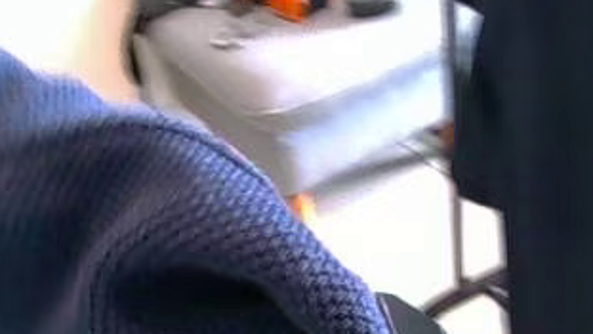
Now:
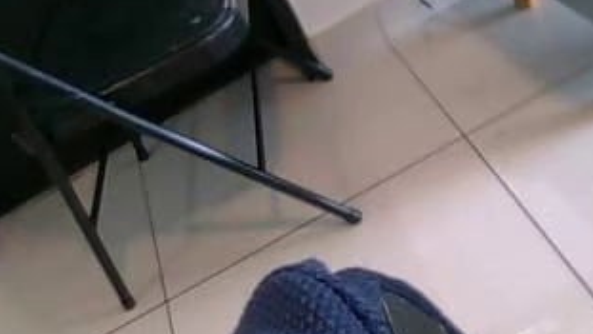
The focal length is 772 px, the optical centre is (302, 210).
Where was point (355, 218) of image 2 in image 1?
hidden
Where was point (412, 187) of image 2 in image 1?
hidden
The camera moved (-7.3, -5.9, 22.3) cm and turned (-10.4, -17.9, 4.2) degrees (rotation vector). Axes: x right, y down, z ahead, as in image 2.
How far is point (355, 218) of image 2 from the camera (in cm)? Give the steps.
Match in image 1: hidden, so can't triangulate
Depth ≈ 117.9 cm
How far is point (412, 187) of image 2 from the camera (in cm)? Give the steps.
Match in image 1: hidden, so can't triangulate
Depth ≈ 118.2 cm
